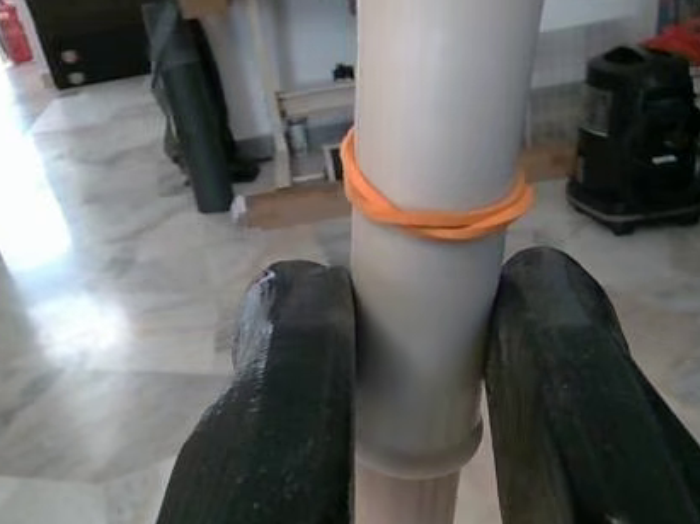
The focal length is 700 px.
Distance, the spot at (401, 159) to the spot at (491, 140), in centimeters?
1.0
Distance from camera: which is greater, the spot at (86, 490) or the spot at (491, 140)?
spot at (86, 490)
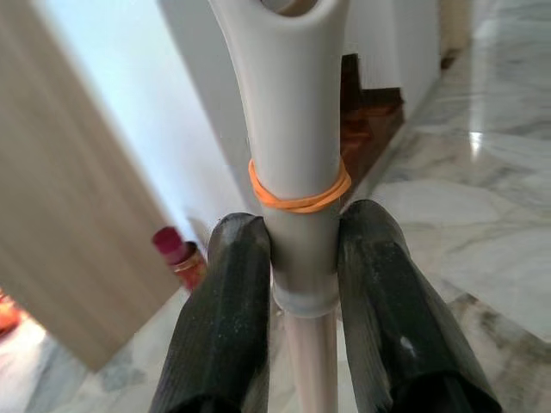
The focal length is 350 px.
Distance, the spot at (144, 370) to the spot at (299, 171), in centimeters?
118.0
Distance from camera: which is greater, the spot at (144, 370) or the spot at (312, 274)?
spot at (144, 370)
